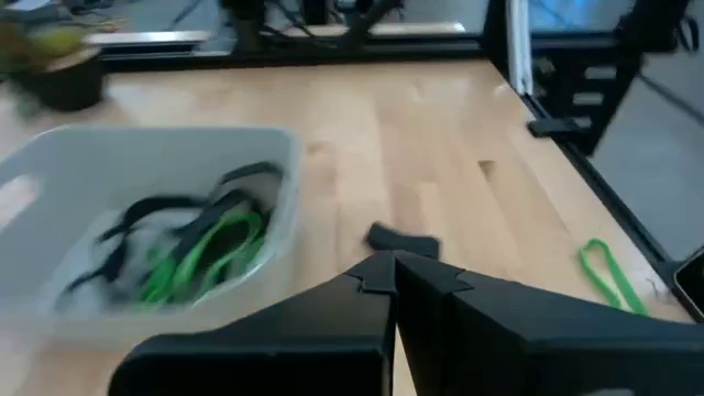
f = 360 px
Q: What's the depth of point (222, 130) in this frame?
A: Approx. 258 mm
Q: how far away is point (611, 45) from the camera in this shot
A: Approx. 518 mm
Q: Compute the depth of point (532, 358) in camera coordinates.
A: Approx. 42 mm
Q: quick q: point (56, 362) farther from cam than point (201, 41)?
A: Nope
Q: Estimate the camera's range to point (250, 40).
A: Approx. 513 mm
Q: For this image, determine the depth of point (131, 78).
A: Approx. 508 mm
